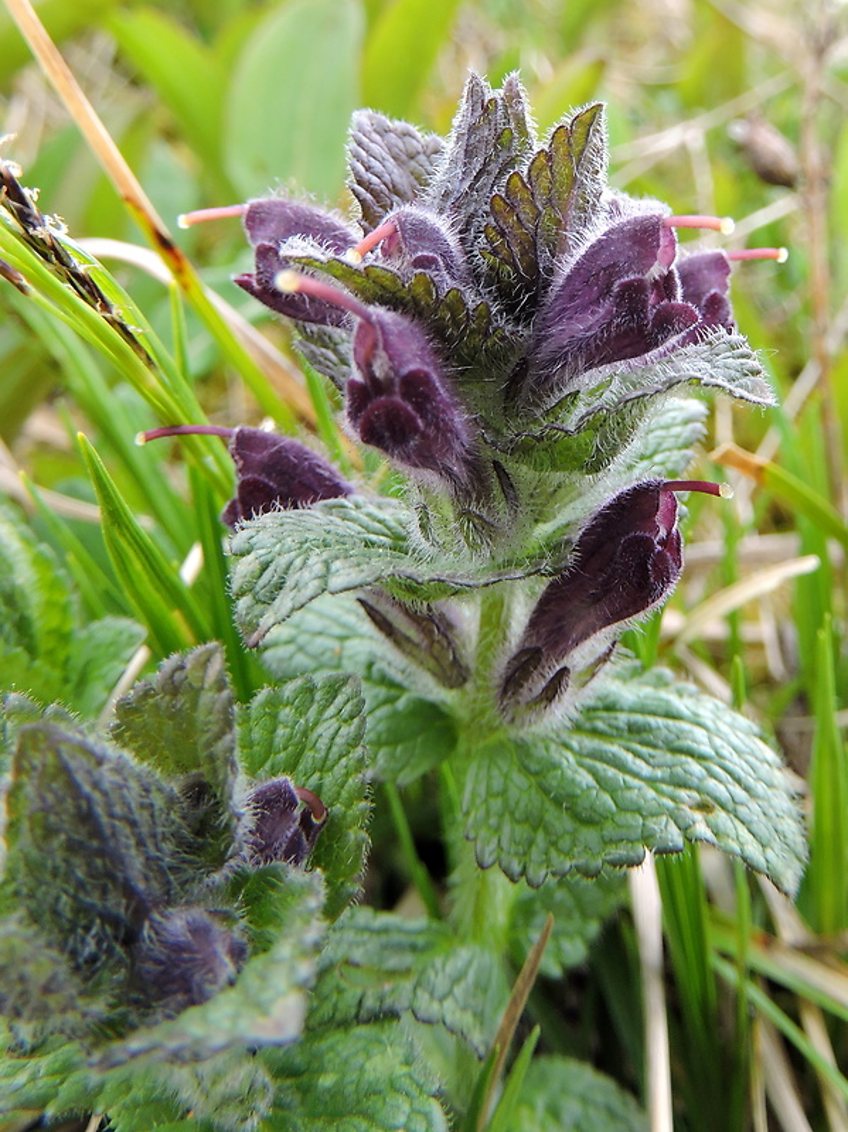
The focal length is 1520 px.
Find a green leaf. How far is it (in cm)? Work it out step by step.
Position in the image: (634, 787)
Endpoints: (465, 795), (790, 784)
Apparent size = sqrt((790 - 465)^2 + (795 - 784)^2) = 325 px
Actual size: about 2.4 cm
Depth = focal length * actual size / apparent size = 1520 * 2.4 / 325 = 11.2 cm
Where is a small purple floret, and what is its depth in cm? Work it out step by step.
Position in the image: (599, 590)
Endpoints: (514, 701), (673, 491)
Apparent size = sqrt((673 - 514)^2 + (701 - 491)^2) = 263 px
Actual size: about 1.8 cm
Depth = focal length * actual size / apparent size = 1520 * 1.8 / 263 = 10.4 cm
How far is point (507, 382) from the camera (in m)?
0.101
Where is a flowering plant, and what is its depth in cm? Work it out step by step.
Position in the image: (508, 486)
Endpoints: (469, 84), (588, 870)
Apparent size = sqrt((588 - 469)^2 + (870 - 84)^2) = 795 px
Actual size: about 5.5 cm
Depth = focal length * actual size / apparent size = 1520 * 5.5 / 795 = 10.5 cm
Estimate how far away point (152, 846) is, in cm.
9.1
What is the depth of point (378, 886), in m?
0.143
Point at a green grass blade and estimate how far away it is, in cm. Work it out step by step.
Position in the image: (145, 566)
Endpoints: (79, 439), (190, 645)
Apparent size = sqrt((190 - 79)^2 + (645 - 439)^2) = 234 px
Actual size: about 1.9 cm
Depth = focal length * actual size / apparent size = 1520 * 1.9 / 234 = 12.3 cm
